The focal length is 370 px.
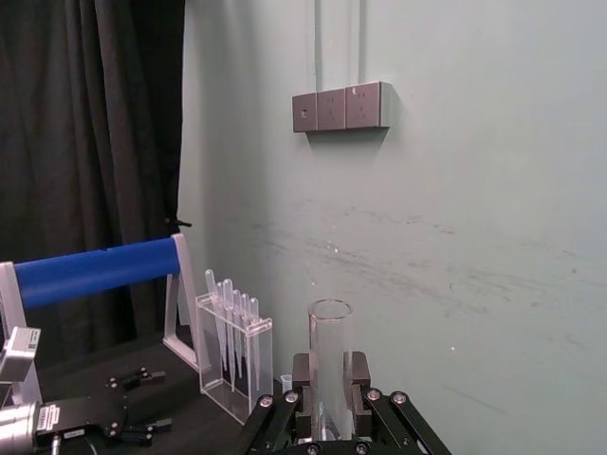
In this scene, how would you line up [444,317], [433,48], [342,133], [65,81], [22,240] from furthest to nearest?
1. [22,240]
2. [65,81]
3. [342,133]
4. [444,317]
5. [433,48]

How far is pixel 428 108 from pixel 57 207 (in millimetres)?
1040

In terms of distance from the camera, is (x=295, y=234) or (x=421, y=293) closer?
(x=421, y=293)

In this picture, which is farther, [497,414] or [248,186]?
[248,186]

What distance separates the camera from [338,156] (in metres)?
0.885

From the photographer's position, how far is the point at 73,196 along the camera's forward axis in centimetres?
107.3

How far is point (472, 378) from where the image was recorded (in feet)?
2.339

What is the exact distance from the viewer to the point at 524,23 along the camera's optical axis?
0.568 meters

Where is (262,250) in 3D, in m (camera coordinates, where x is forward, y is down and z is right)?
(1.176, 0.054, -0.141)

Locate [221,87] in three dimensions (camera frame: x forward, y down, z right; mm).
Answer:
(1217, -478, -280)

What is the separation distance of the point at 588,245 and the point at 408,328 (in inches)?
14.86

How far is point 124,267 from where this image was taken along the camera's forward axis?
0.667 metres

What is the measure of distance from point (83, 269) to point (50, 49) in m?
0.770

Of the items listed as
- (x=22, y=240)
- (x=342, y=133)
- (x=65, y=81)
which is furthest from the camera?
(x=22, y=240)

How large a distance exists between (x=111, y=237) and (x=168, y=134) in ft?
1.228

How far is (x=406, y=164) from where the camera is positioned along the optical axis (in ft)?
2.477

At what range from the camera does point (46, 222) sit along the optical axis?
1.091 m

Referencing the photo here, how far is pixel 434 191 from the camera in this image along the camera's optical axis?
0.717 meters

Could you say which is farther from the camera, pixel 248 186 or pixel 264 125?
pixel 248 186

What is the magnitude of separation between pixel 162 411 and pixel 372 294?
49.1 cm

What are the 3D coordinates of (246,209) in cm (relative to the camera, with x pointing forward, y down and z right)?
(121.3, -7.7, -19.7)

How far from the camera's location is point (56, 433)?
438 mm

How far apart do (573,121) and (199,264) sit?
4.318 feet
